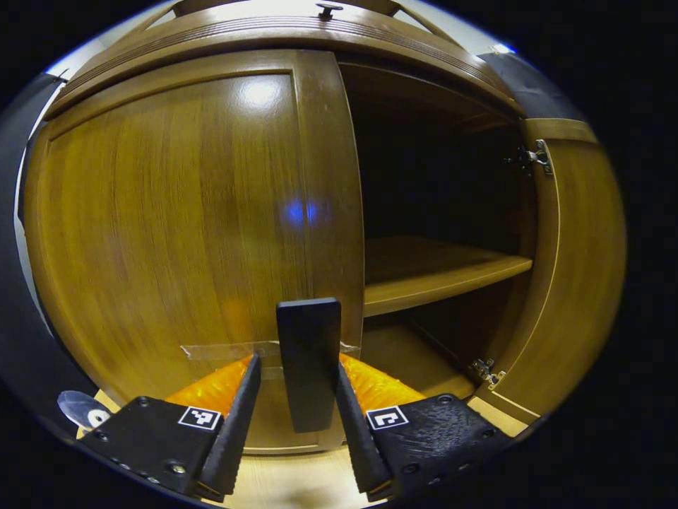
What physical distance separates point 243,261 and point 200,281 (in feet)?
0.10

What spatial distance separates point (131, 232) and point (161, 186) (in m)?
0.04

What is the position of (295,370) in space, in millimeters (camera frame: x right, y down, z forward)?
(-21, 72, 107)

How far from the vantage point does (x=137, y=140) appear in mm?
76

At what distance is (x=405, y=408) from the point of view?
6.2 centimetres

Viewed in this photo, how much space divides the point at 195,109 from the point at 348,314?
0.18 metres

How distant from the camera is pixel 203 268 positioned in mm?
116

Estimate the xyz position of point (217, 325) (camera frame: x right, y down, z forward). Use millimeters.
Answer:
(-80, 55, 129)

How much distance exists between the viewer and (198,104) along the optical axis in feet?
0.27

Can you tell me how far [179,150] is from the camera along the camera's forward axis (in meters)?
0.09

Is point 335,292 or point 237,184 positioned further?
point 335,292

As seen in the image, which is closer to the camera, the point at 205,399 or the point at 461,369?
the point at 205,399

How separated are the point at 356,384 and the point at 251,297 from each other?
8.6 centimetres

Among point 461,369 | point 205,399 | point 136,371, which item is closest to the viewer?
point 205,399

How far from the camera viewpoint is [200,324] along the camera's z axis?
0.411ft

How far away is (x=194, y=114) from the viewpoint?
0.09 m

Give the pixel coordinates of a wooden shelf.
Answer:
[436, 271]

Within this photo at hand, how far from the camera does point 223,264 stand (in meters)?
0.12
